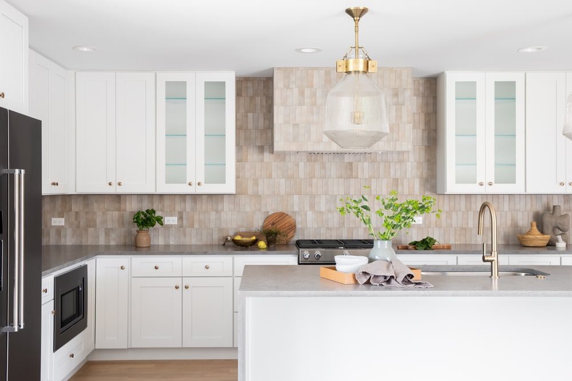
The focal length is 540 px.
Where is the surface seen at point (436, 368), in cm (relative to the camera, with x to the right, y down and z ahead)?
(76, 91, 272)

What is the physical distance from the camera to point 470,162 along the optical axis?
187 inches

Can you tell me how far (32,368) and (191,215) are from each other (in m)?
2.27

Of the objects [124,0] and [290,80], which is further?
[290,80]

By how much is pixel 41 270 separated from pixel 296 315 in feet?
5.03

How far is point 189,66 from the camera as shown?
4590 millimetres

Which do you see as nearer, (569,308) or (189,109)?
(569,308)

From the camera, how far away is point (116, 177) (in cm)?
470

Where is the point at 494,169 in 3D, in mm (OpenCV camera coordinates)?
(1842, -182, 4742)

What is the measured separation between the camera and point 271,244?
4.87 metres

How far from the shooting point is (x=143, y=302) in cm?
448

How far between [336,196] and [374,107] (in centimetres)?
254

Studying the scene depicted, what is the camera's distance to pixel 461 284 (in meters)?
2.63

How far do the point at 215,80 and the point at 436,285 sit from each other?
2.89m

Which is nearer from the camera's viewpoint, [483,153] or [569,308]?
[569,308]

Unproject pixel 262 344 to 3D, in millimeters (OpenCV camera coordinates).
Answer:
(-120, 777, 2709)

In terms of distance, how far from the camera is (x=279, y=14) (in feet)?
10.7

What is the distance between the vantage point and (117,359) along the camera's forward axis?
15.0ft

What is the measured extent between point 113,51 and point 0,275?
2093 millimetres

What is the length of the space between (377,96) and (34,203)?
193cm

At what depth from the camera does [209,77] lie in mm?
4727
